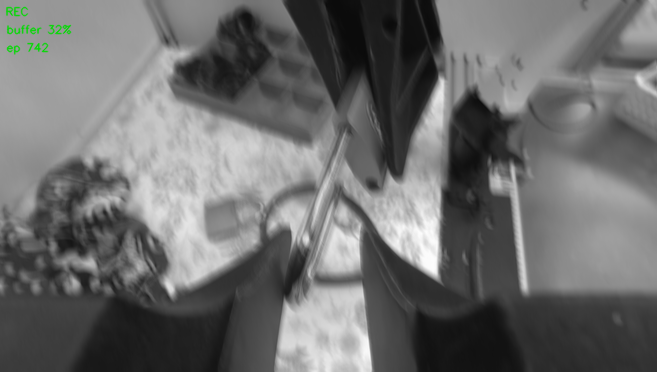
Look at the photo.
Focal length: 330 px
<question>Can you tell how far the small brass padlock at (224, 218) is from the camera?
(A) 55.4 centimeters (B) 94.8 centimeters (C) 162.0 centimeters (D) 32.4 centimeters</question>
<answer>(A)</answer>
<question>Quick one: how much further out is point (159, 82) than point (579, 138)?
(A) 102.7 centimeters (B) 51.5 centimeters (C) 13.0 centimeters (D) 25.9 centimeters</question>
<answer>(C)</answer>
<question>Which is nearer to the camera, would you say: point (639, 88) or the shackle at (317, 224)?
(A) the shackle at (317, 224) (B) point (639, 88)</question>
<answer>(A)</answer>
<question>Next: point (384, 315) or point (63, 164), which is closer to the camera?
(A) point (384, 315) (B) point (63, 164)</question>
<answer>(A)</answer>
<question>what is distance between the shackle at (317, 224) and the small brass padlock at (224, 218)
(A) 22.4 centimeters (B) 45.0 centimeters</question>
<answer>(B)</answer>
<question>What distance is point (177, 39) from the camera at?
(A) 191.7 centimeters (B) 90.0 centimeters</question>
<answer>(B)</answer>
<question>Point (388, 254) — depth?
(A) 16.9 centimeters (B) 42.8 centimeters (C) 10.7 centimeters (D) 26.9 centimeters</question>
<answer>(C)</answer>
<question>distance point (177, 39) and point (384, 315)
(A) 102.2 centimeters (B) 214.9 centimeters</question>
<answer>(A)</answer>
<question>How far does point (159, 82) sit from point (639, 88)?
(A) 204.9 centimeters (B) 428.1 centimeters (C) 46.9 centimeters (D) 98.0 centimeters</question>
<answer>(D)</answer>
